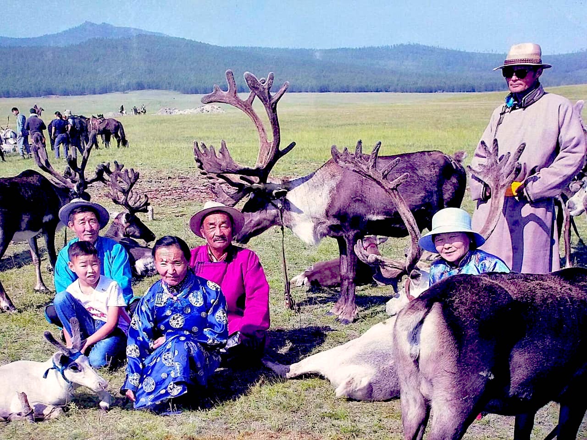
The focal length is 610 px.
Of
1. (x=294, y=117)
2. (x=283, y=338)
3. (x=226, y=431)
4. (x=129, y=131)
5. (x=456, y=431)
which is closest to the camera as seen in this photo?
(x=456, y=431)

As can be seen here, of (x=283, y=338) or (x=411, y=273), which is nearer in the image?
(x=411, y=273)

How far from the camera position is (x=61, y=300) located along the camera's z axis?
503cm

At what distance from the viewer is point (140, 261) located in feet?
28.7

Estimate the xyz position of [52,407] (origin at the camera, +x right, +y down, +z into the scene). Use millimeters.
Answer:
(-1860, 1446, 4688)

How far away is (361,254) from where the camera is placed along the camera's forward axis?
5.75m

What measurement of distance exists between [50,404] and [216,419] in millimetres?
1283

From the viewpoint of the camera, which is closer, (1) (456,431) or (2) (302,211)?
(1) (456,431)

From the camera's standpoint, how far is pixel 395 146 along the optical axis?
27.2 m

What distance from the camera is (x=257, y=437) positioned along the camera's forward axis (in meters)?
4.46

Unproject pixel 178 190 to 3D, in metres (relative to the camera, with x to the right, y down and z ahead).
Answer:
(-2.97, -0.75, 15.69)

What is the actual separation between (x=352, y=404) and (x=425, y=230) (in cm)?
552

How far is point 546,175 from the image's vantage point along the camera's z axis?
4785mm

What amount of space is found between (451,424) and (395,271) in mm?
2670

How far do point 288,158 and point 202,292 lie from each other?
16.7 metres

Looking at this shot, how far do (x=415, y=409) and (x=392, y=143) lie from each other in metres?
26.3

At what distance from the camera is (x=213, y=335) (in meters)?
4.81

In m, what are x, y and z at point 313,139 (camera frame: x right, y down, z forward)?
(1.02, -4.13, 31.22)

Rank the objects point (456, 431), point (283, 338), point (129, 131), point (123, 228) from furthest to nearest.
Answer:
point (129, 131) > point (123, 228) > point (283, 338) > point (456, 431)

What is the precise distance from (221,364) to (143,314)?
1.25 m

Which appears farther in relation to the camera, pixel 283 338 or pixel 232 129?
pixel 232 129

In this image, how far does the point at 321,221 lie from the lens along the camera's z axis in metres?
7.18

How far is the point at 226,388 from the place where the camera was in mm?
5289
